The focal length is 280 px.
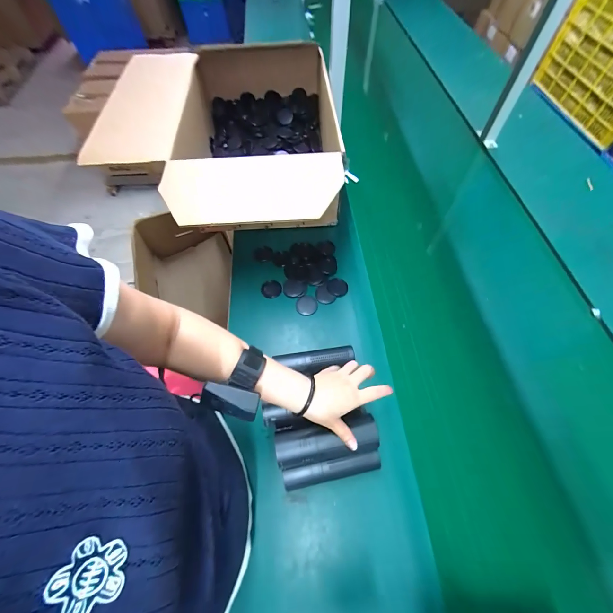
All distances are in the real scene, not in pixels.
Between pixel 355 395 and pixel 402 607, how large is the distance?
0.336m

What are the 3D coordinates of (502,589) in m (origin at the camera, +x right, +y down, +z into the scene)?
(0.303, 0.437, 0.435)

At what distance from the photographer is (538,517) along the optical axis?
19.30 inches

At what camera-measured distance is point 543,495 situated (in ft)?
1.661

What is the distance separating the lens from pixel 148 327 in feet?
1.072

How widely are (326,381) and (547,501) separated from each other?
46.9cm

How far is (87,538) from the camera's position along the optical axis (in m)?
0.156

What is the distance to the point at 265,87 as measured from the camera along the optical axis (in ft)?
3.185

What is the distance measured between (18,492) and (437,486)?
645 millimetres

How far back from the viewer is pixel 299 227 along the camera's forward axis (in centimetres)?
77.9

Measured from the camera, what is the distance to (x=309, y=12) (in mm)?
1610

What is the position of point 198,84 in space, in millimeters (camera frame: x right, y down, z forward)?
(-369, -759, 963)

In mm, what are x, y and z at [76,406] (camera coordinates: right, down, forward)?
(-137, 59, 167)

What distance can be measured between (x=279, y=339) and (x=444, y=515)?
1.543 ft

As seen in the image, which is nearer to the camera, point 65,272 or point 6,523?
point 6,523

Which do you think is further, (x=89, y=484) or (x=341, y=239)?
(x=341, y=239)

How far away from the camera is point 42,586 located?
137 mm

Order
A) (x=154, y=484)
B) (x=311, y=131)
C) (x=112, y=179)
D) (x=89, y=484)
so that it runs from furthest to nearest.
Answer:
(x=112, y=179) → (x=311, y=131) → (x=154, y=484) → (x=89, y=484)

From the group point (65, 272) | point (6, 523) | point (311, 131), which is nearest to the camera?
point (6, 523)

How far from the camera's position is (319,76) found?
911mm

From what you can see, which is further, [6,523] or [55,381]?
[55,381]

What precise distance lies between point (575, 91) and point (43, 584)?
245.4 centimetres

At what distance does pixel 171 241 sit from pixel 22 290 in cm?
139.5
